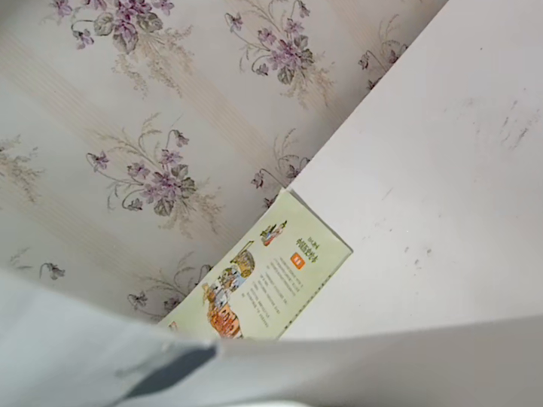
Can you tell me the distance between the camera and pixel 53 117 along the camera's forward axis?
64.8 cm

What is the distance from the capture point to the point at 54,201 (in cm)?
67.5

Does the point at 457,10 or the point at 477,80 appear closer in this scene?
the point at 477,80

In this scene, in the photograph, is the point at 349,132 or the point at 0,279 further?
the point at 349,132

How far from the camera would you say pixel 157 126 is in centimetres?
68.6

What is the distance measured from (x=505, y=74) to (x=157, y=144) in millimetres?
438

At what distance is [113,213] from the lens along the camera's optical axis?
2.295ft

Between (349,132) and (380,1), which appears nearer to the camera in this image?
(349,132)

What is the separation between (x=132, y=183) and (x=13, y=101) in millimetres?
149

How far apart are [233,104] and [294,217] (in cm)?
17.5

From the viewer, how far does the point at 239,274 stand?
25.48 inches

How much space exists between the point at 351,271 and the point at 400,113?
21.7 cm

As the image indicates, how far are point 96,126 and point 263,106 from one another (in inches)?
8.10

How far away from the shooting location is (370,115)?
0.662 metres

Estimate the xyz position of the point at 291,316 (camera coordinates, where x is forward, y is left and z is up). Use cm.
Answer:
(52.9, -2.6, -10.7)

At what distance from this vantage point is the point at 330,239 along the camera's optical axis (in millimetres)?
559

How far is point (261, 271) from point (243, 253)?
0.198 feet

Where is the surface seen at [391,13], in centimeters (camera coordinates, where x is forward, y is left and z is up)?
(74.1, -18.6, 27.1)

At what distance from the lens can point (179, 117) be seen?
0.690m

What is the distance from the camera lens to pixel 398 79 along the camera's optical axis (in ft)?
2.201

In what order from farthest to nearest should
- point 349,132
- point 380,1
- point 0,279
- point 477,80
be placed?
1. point 380,1
2. point 349,132
3. point 477,80
4. point 0,279

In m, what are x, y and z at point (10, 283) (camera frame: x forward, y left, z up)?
(0.075, 0.032, -0.010)

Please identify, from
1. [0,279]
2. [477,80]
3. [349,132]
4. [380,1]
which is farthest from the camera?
[380,1]
